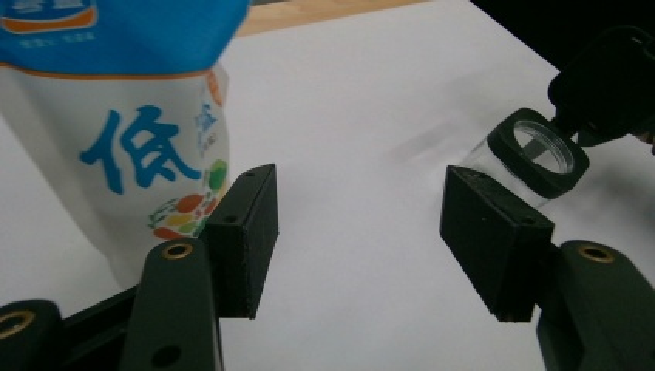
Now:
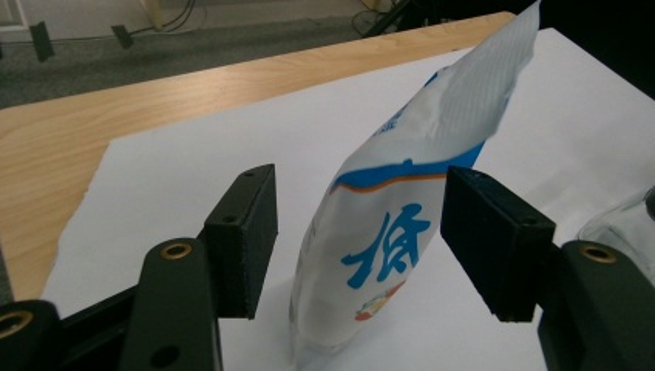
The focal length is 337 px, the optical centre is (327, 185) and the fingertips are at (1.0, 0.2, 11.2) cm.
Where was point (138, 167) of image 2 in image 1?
out of view
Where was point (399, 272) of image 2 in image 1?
[169, 180]
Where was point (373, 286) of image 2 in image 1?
[139, 192]
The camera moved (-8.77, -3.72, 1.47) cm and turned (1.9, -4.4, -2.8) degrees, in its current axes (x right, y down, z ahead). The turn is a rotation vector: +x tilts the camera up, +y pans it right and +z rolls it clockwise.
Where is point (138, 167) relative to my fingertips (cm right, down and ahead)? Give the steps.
In image 1: out of view, so can't triangulate
Estimated depth: about 24.3 cm
Right of the camera: about -13.8 cm
Down from the camera: about -1.3 cm
Offset = (right, down, depth) - fingertips = (-13.8, -1.3, 24.3) - (1.0, 0.2, 11.2) = (-14.8, -1.5, 13.1) cm
If I closed now, would that point be between the fingertips? no
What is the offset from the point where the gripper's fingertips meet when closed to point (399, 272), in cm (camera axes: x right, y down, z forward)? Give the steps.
In image 1: (169, 180)
Lens distortion: small
Without the rotation = (169, 180) rotated by (-1.9, 4.4, 2.8) degrees = (200, 184)
Shift in x = 200 - 399 = -199 px
Pixels from centre = 200 - 327 = -127 px
Depth = (focal length * move right - pixels from centre * move ahead) / shift = (337 * (-8.77) - (-127) * 1.47) / (-199) = (-2955.49 - (-186.69)) / (-199) = -2768.8 / (-199) = 13.9 cm
Right of the camera = (x - centre x) * depth / focal length = (399 - 327) * 13.9 / 337 = 3.0 cm
Down from the camera = (y - centre y) * depth / focal length = (272 - 185) * 13.9 / 337 = 3.6 cm
Offset = (right, down, depth) - fingertips = (3.0, 3.6, 13.9) - (1.0, 0.2, 11.2) = (2.0, 3.4, 2.7) cm
If I closed now, would that point be between the fingertips? no
